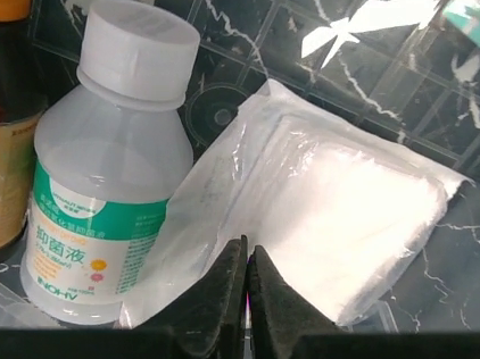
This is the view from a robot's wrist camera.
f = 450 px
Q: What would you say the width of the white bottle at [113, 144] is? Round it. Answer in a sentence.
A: Width-wise, the white bottle at [113, 144] comes in at 4 centimeters.
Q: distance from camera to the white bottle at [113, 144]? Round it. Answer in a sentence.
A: From where the picture was taken, the white bottle at [113, 144] is about 12 centimeters away.
